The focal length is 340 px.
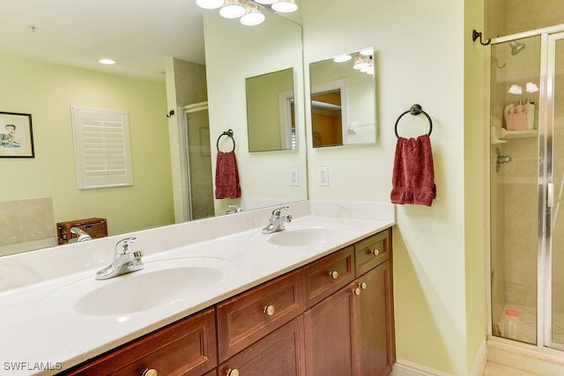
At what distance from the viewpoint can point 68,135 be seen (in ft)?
3.82

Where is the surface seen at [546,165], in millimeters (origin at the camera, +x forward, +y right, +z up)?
(2066, 1613, 140)

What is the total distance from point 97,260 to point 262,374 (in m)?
0.68

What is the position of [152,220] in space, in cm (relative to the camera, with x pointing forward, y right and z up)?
(139, -53, -13)

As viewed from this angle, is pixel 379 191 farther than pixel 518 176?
No

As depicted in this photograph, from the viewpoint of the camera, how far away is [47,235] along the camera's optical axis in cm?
112

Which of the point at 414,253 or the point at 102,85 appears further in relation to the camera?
the point at 414,253

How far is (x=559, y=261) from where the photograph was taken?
2129mm

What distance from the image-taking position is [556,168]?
2070 mm

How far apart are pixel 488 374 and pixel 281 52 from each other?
2.26 meters

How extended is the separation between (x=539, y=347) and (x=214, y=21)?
8.57ft

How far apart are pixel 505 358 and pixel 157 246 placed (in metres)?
2.12

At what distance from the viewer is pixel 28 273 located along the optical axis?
104 centimetres

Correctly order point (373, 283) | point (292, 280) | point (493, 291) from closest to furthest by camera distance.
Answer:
point (292, 280), point (373, 283), point (493, 291)

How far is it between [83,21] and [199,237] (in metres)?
0.94

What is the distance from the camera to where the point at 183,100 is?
152 cm

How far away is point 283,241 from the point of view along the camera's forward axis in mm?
1721

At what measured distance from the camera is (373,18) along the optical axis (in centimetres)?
183

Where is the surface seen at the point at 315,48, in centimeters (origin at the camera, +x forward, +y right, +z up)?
(207, 20, 85)

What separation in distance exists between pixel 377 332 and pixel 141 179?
4.38 ft

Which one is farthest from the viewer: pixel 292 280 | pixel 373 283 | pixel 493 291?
pixel 493 291

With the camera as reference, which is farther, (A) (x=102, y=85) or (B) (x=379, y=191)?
(B) (x=379, y=191)

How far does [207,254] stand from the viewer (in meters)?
1.32
